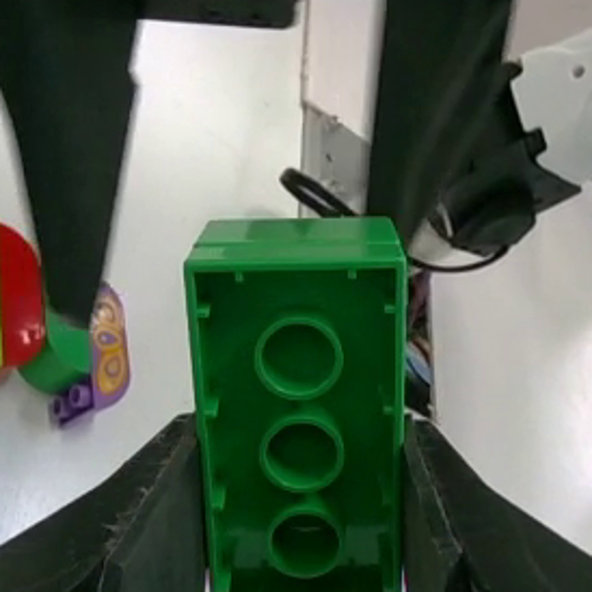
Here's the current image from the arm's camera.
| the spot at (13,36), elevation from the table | 213 millimeters |
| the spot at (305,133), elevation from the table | 0 millimeters |
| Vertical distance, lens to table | 327 millimeters |
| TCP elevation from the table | 226 millimeters |
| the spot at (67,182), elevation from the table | 200 millimeters |
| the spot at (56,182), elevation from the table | 200 millimeters |
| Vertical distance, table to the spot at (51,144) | 204 millimeters |
